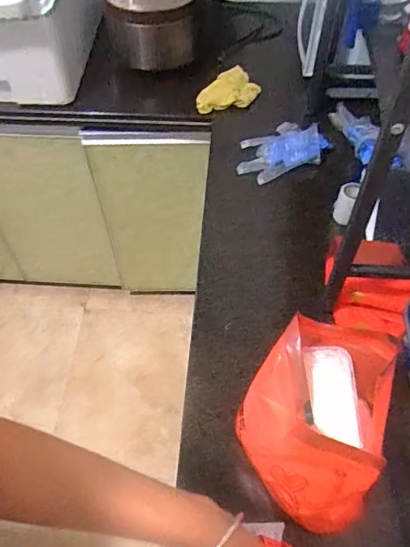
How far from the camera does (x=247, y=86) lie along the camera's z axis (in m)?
1.097

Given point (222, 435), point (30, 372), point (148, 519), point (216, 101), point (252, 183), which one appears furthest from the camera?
point (30, 372)

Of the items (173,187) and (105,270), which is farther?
(105,270)

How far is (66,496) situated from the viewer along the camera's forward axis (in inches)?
13.45

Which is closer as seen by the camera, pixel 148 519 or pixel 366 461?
pixel 148 519

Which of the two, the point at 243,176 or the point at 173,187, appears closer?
the point at 243,176

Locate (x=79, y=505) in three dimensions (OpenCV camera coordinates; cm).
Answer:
(-10.1, 18.5, 34.2)

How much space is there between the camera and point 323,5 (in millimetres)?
929

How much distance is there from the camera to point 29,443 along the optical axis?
0.343 meters

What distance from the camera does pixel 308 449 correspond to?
0.462 meters

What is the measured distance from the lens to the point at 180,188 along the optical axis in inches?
51.66

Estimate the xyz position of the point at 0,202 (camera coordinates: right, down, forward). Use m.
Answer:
(-0.596, -0.202, 1.316)

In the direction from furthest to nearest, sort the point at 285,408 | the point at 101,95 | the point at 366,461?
the point at 101,95 > the point at 285,408 > the point at 366,461

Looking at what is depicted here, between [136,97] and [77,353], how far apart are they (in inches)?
32.84

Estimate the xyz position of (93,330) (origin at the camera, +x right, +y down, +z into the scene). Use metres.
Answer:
(-0.393, 0.203, 1.567)

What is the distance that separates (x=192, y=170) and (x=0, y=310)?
0.913 metres

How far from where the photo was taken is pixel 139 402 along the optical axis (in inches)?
57.22

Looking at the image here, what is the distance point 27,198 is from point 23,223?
0.117m

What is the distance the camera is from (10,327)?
5.256ft

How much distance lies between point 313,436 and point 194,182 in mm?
953

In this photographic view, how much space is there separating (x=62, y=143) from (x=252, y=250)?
624mm

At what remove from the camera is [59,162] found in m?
1.187

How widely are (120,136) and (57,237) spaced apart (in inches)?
17.92
